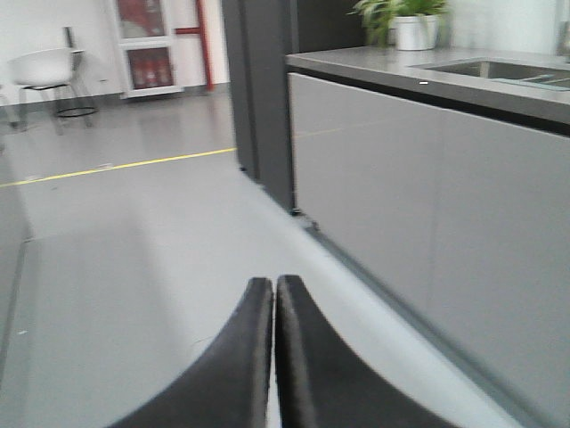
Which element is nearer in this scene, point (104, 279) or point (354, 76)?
point (354, 76)

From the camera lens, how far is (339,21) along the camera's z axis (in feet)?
6.637

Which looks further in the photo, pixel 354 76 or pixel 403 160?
pixel 354 76

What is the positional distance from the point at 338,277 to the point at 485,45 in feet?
3.542

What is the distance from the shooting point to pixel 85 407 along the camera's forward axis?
122.9 centimetres

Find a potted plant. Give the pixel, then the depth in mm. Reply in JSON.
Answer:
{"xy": [405, 21], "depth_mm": 1755}

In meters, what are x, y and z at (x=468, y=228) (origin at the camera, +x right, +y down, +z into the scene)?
(0.508, 0.089, 1.146)

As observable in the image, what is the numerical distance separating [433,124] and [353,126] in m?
0.399

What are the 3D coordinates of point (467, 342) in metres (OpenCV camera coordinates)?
(0.550, 0.419, 1.253)

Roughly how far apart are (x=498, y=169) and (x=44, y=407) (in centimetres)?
133.3

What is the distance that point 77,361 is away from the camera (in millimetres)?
1395

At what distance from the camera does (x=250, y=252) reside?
1966 mm

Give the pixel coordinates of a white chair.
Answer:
(44, 72)

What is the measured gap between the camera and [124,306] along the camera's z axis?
64.72 inches

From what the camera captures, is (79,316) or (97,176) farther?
(97,176)

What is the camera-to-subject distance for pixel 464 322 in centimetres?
124.2

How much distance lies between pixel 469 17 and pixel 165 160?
221.6 centimetres

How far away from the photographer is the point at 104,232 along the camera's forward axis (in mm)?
2224

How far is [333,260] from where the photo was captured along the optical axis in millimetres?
1868
